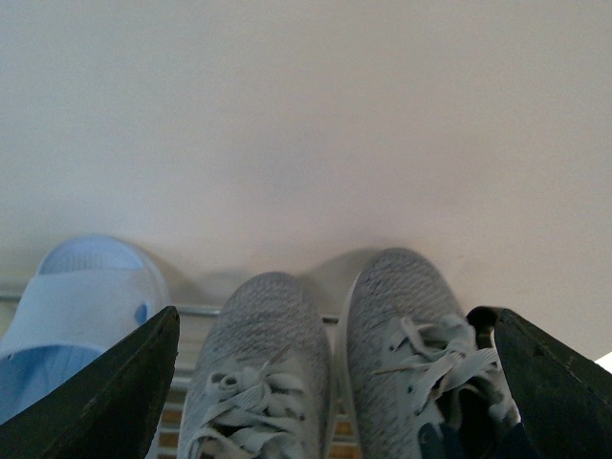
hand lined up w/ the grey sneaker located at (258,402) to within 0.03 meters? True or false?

False

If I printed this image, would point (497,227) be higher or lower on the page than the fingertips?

Higher

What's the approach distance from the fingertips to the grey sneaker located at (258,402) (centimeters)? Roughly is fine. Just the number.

3

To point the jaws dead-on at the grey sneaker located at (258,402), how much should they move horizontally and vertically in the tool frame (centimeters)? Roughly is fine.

left 3 and down 8

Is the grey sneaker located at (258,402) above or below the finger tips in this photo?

Below

